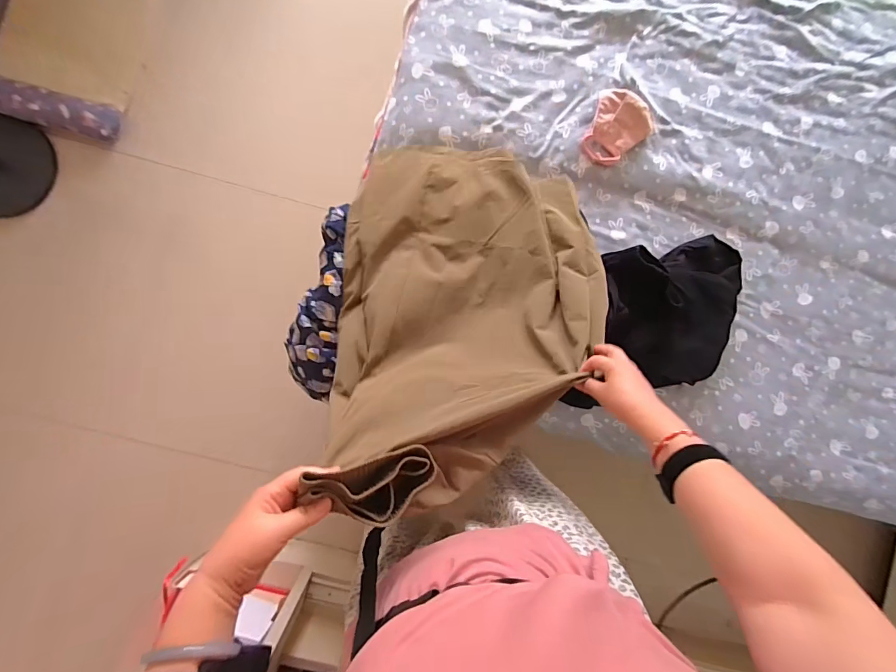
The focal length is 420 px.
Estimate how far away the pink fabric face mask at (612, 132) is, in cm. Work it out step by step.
Endpoints: (614, 88), (614, 164)
Physical span ≈ 14.7 cm
Span in the image = 164 − 88 = 76 px
Depth = focal length × physical span / span in the image = 420 × 14.7 / 76 = 81.2 cm
